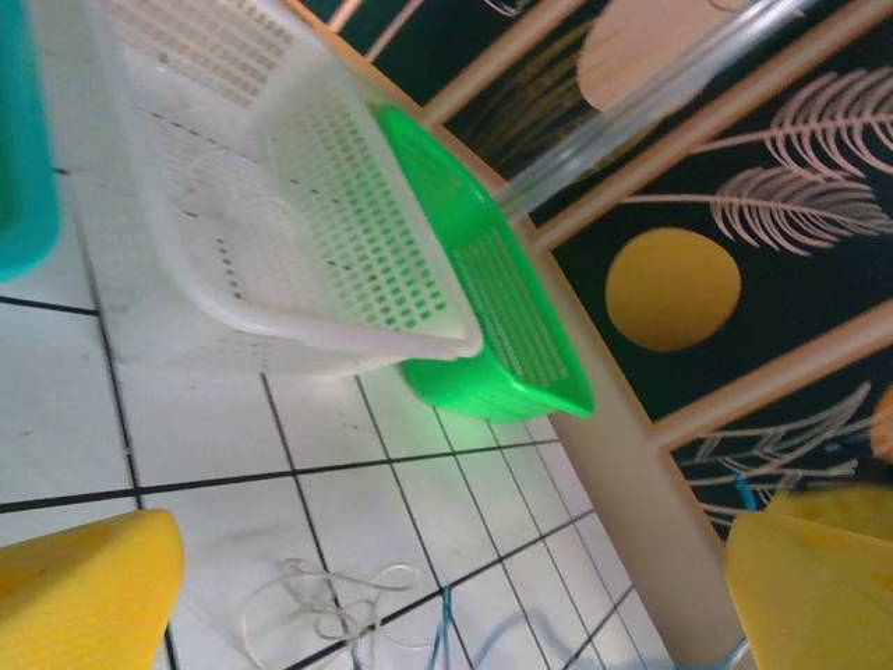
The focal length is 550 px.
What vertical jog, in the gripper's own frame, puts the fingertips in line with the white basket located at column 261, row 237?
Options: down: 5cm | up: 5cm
down: 5cm
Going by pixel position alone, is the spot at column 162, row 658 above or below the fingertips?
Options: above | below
below
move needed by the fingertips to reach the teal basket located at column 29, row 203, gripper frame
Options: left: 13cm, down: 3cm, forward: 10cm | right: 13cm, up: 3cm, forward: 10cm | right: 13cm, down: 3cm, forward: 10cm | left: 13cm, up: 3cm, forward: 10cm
left: 13cm, up: 3cm, forward: 10cm
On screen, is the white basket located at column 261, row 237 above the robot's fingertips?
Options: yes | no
yes
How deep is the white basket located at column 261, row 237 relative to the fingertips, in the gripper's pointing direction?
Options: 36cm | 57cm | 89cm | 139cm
36cm
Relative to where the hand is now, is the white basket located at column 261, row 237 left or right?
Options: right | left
left
